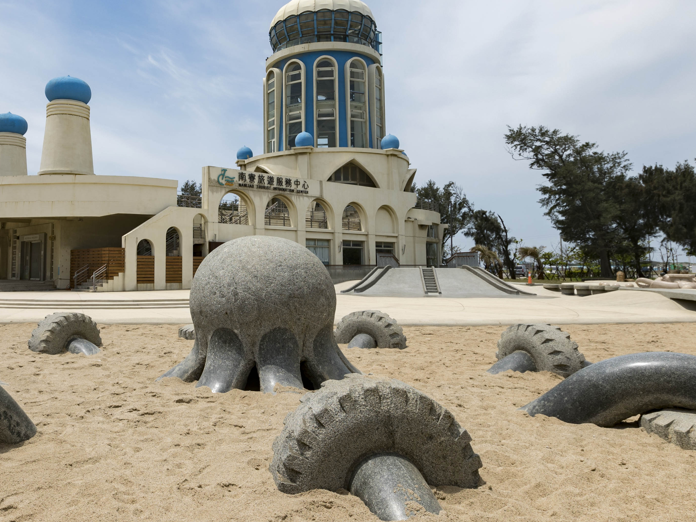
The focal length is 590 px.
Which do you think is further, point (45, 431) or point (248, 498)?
point (45, 431)

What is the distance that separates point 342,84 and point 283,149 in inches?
256

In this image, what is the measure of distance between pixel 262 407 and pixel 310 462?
191 cm

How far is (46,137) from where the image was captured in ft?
85.3

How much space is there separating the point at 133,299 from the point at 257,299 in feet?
51.1

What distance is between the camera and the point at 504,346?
28.1ft

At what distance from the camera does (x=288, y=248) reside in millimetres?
6412

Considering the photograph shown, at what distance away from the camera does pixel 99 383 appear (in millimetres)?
6275

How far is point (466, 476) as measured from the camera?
393cm

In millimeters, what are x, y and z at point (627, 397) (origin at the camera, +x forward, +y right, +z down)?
(5368, 2150, 1069)

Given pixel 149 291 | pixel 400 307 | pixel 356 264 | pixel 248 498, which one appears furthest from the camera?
pixel 356 264

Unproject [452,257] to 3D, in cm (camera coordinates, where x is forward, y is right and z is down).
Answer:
(5085, 804, -40)

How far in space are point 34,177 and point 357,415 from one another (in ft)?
81.8

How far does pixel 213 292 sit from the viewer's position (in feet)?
20.0

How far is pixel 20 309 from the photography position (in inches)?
649

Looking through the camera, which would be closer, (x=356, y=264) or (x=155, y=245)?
(x=155, y=245)

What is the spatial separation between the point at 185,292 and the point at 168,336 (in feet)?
45.5

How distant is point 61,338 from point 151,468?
513 cm

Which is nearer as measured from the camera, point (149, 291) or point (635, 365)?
point (635, 365)

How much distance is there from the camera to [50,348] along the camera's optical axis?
7.88 meters

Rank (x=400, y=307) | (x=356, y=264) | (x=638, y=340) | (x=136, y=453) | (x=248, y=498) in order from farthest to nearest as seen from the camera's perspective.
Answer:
(x=356, y=264), (x=400, y=307), (x=638, y=340), (x=136, y=453), (x=248, y=498)

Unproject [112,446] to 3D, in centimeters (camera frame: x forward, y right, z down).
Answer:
(425, -178, 140)

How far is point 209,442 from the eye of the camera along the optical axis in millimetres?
4447
